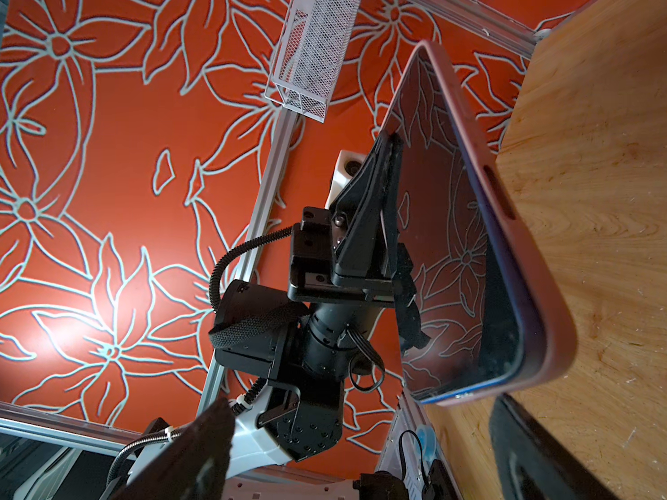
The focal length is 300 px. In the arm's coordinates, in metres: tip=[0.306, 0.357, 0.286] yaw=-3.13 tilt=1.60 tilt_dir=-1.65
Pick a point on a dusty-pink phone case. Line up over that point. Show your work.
Dusty-pink phone case: pixel (545, 312)
Spot straight below the gripper: right of the image
Error right in the image ≈ 0.051 m (as if seen from straight overhead; perspective puts the point's pixel left of the landing spot)
Error up in the image ≈ -0.003 m
Image right, in the arm's axes = (cos(yaw), sin(yaw)) = (cos(-3.13), sin(-3.13)) = (-1.000, -0.012)
Image up, in the arm's axes = (-sin(yaw), cos(yaw)) = (0.012, -1.000)
Move = error right × image right + error up × image up = 0.051 × (-1.000, -0.012) + (-0.003) × (0.012, -1.000) = (-0.051, 0.002) m
Goal = tip + move = (0.306, 0.357) + (-0.051, 0.002) = (0.255, 0.359) m
Distance to move = √((-0.051)² + 0.002²) = 0.051 m
Lined up already (within 0.02 m)? 0.051 ≥ 0.02, so no
